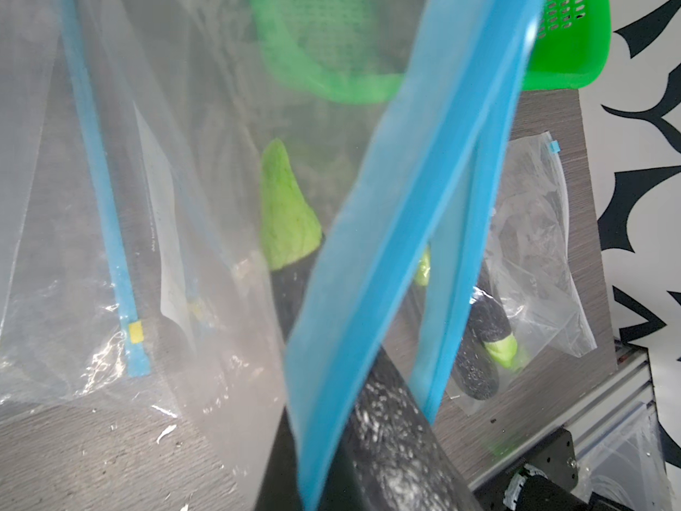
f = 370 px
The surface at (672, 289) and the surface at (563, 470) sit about 28.3 cm from each other.
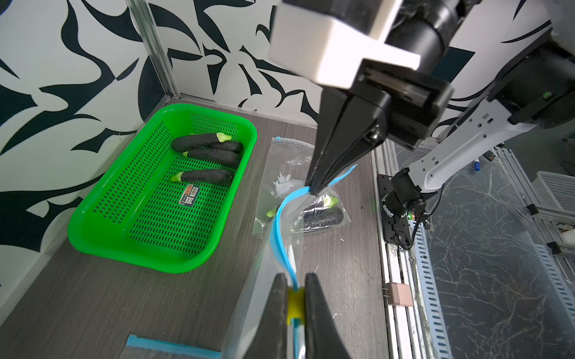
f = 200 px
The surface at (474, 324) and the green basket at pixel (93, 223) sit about 81.2 cm from each other.
